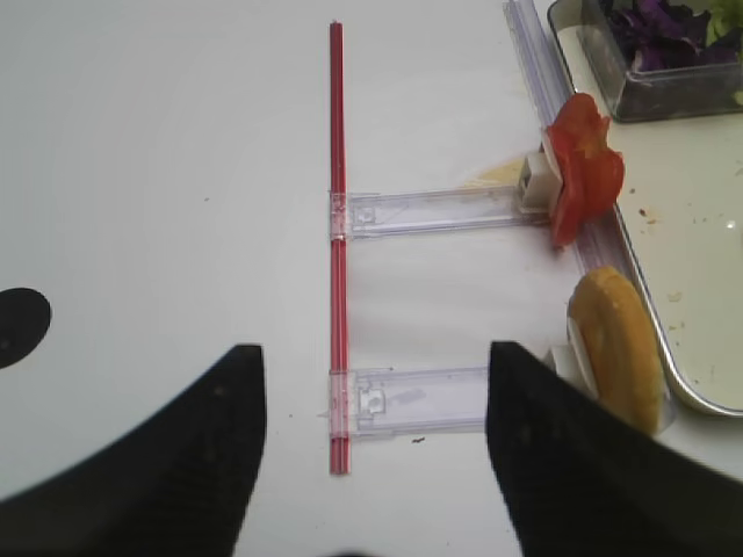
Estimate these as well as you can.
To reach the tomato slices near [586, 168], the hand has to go right.
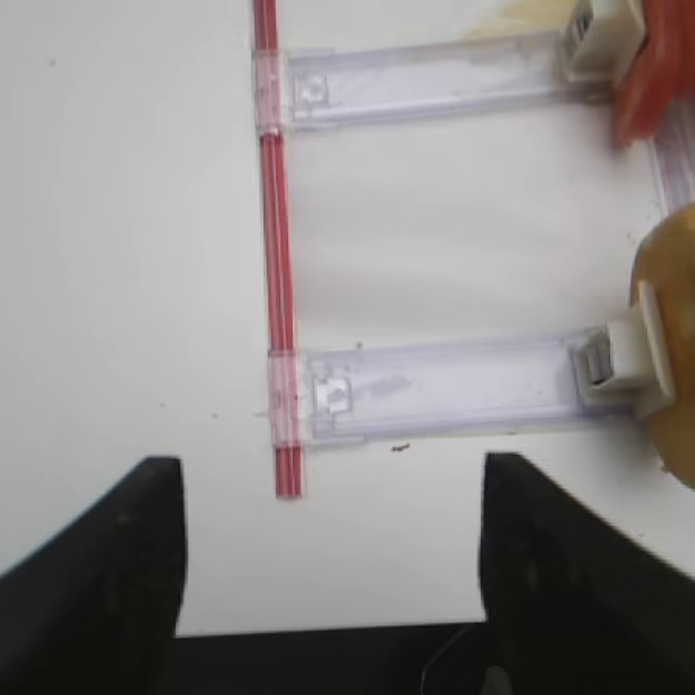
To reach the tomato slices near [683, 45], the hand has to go right.
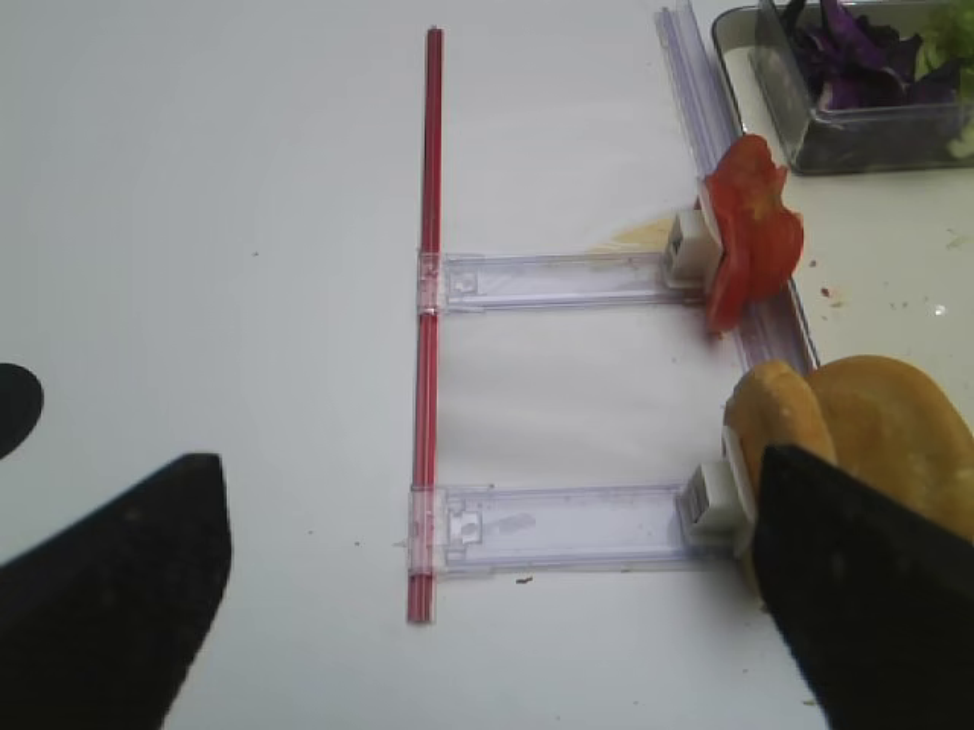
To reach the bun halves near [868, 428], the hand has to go right.
